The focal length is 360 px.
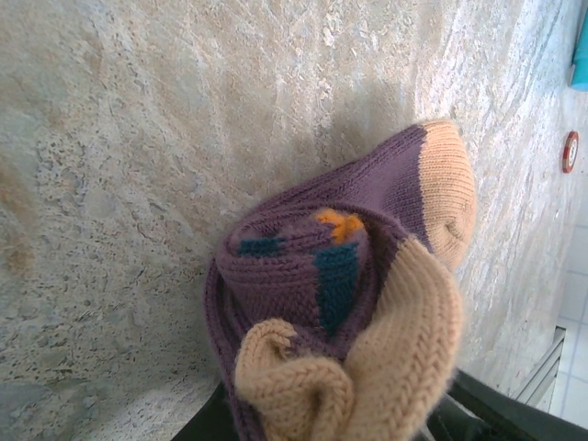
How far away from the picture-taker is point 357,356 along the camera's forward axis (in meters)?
0.069

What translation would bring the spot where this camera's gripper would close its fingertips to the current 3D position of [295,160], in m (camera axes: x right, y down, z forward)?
(-0.001, -0.052, 0.015)

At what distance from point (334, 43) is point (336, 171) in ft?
0.133

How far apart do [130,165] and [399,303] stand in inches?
2.50

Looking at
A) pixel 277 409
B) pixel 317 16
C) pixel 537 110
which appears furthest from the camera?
pixel 537 110

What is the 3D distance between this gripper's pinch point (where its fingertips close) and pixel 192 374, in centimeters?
3.1

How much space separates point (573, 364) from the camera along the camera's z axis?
1.700ft

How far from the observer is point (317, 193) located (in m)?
0.104

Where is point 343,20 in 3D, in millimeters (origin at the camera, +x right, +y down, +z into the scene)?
(16, -64, 113)

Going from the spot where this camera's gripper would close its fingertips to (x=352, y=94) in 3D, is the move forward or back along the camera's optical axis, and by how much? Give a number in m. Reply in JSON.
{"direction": "forward", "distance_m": 0.027}

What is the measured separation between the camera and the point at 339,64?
0.116 m

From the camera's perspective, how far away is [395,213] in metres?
0.115

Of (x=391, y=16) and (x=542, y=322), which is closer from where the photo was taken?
(x=391, y=16)

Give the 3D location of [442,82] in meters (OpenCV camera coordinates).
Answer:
(0.067, -0.063, 0.161)

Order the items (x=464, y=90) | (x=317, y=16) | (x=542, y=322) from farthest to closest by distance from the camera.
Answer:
(x=542, y=322) → (x=464, y=90) → (x=317, y=16)

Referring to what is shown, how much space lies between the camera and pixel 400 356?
0.062m

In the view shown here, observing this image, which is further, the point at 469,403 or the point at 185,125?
the point at 469,403

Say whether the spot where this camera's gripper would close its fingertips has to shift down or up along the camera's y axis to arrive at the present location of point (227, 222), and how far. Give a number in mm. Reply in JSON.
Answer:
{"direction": "up", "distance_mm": 33}

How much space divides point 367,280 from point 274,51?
0.066 meters

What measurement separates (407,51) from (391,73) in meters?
0.014

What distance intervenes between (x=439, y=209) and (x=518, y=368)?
0.342 meters

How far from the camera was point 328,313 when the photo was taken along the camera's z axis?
77mm

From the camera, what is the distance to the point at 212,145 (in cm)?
9.1

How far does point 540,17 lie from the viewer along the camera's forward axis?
0.763 ft

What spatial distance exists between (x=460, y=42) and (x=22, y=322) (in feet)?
0.635

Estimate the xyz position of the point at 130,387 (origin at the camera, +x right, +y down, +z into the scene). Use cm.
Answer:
(-4.0, 4.0, 8.7)

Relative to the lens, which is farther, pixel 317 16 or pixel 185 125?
pixel 317 16
